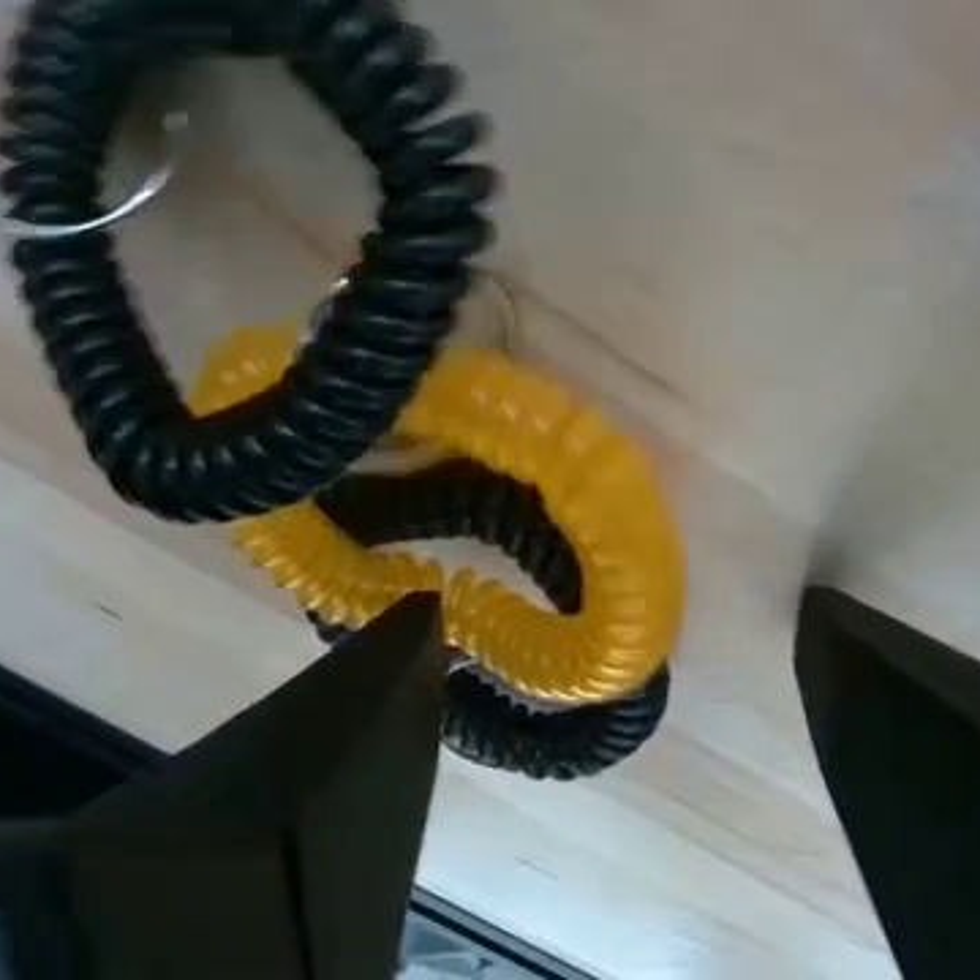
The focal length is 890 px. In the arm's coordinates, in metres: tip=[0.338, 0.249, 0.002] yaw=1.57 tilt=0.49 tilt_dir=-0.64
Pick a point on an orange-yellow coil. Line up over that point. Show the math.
Orange-yellow coil: at (627, 545)
Going straight down, the gripper lands at: (641, 636)
Error right in the picture ≈ -0.002 m
Error up in the picture ≈ 0.021 m
Picture right, in the arm's axes = (cos(yaw), sin(yaw)) = (cos(1.57), sin(1.57)) = (0.001, 1.000)
Picture up, in the arm's axes = (-sin(yaw), cos(yaw)) = (-1.000, 0.001)
Move = error right × picture right + error up × picture up = -0.002 × (0.001, 1.000) + 0.021 × (-1.000, 0.001) = (-0.021, -0.002) m
Goal = tip + move = (0.338, 0.249) + (-0.021, -0.002) = (0.317, 0.247) m
Distance to move = √((-0.021)² + (-0.002)²) = 0.021 m
Lined up already (within 0.02 m)? 0.021 ≥ 0.02, so no
